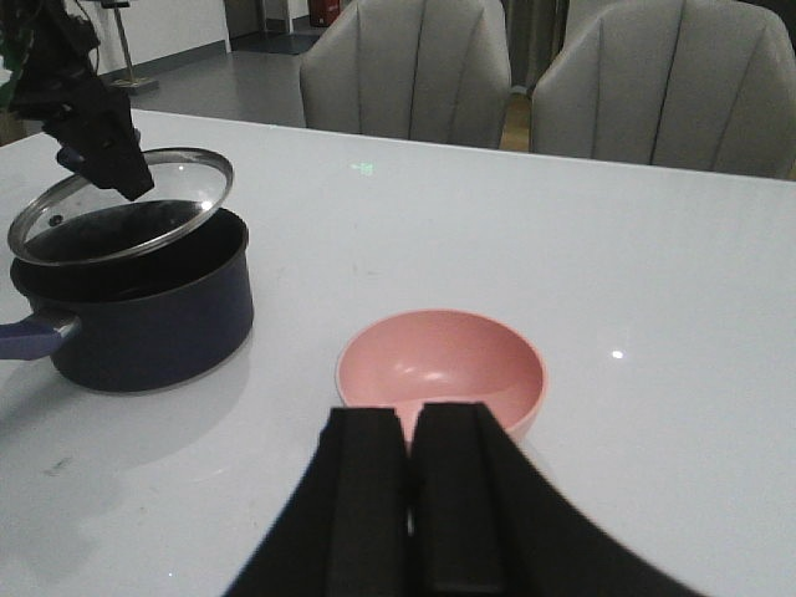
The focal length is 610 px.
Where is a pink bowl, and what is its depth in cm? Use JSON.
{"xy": [413, 360], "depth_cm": 45.0}
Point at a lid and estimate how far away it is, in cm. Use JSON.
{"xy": [78, 224], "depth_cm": 48.7}
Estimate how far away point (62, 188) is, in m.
0.504
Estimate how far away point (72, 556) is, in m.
0.344
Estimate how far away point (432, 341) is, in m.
0.452
